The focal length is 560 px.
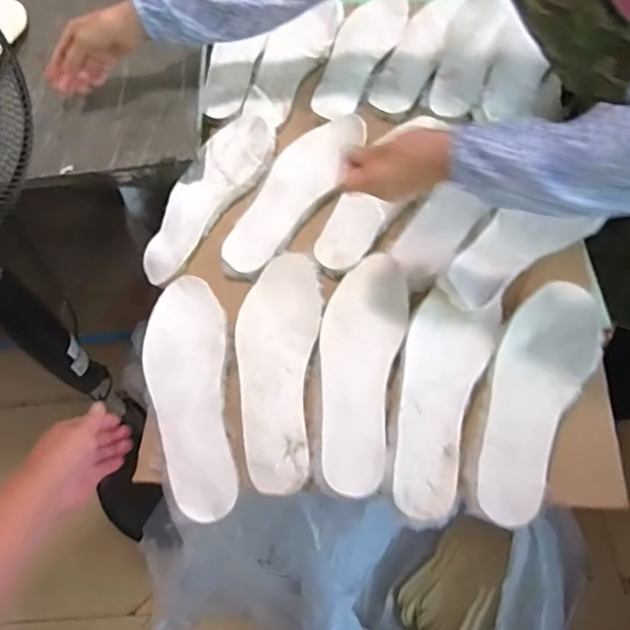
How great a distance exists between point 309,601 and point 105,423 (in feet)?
1.925

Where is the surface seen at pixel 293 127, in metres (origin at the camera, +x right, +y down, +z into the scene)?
(-0.032, -0.273, 0.818)

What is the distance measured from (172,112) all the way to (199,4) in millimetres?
143

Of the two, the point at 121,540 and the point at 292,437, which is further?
the point at 121,540

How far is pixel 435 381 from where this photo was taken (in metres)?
0.608

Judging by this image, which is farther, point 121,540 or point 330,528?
point 121,540

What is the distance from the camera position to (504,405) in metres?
0.591

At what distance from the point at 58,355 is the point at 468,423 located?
1.863 feet

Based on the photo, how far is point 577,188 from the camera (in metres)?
0.472

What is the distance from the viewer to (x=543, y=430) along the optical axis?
576mm

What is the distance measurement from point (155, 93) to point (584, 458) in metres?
0.735

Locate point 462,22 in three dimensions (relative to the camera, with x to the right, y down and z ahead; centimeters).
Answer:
(22.2, -44.0, 84.6)

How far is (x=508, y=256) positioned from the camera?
682 mm

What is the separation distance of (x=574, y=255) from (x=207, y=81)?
1.931 feet

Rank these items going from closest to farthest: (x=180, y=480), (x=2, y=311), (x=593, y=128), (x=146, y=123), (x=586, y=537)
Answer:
1. (x=593, y=128)
2. (x=180, y=480)
3. (x=2, y=311)
4. (x=146, y=123)
5. (x=586, y=537)

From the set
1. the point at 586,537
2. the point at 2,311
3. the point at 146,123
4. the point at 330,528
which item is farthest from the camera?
the point at 586,537

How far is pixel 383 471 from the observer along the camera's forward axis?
566mm

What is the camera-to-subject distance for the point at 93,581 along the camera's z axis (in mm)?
1220

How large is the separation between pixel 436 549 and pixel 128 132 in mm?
980

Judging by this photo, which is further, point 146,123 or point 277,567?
point 277,567

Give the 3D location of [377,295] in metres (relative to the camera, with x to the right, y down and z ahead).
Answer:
(0.075, -0.023, 0.667)

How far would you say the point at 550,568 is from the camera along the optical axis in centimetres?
101.5

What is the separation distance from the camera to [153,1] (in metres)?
0.729
